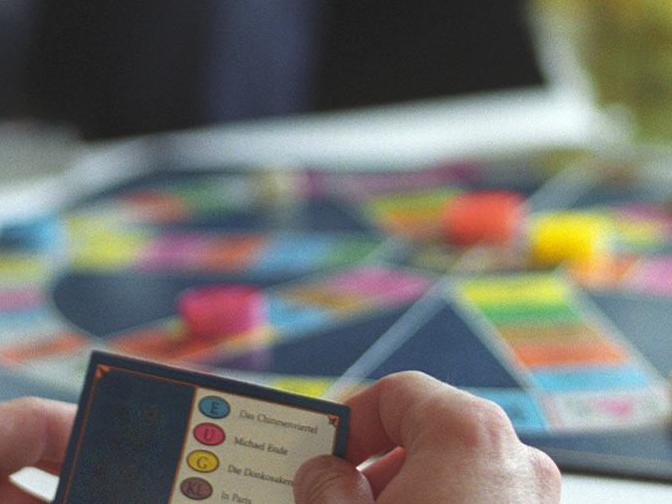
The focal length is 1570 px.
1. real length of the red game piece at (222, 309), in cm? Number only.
3.5
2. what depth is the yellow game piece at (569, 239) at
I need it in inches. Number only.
28.6
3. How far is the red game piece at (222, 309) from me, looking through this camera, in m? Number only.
0.636
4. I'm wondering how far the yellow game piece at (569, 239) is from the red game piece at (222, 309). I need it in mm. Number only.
181
